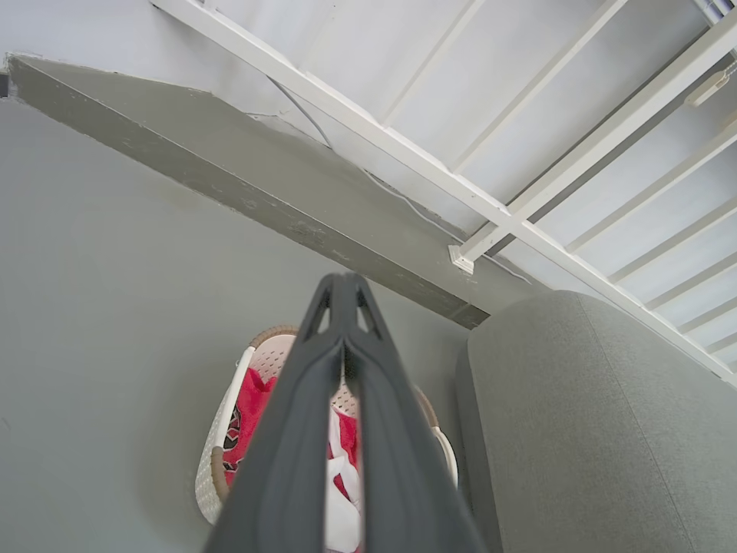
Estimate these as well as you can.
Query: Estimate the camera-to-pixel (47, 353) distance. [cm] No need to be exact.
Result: Looks like 40 centimetres.
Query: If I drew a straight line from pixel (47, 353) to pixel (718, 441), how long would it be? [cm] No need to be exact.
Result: About 86 centimetres.
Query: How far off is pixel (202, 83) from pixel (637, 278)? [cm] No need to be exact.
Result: Best guess: 124 centimetres.
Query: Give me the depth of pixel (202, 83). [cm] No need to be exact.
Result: I'd estimate 78 centimetres.
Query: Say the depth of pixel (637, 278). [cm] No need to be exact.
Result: Around 111 centimetres.
